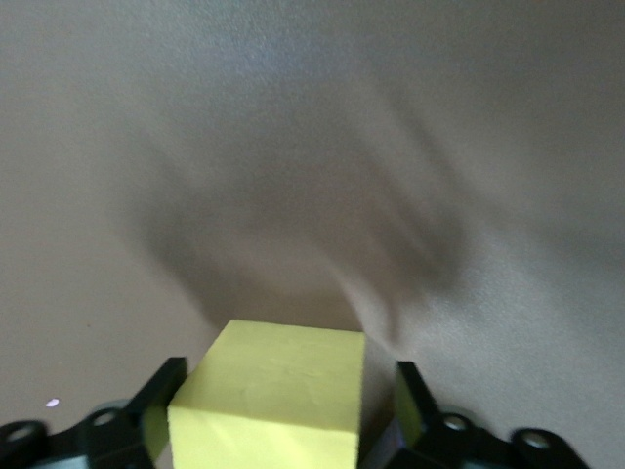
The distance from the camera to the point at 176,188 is 168 millimetres.
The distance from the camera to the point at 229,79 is 150 millimetres.
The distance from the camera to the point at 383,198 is 153 millimetres.
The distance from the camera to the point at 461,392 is 171 millimetres.
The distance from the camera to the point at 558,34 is 127 millimetres.
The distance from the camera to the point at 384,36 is 136 millimetres.
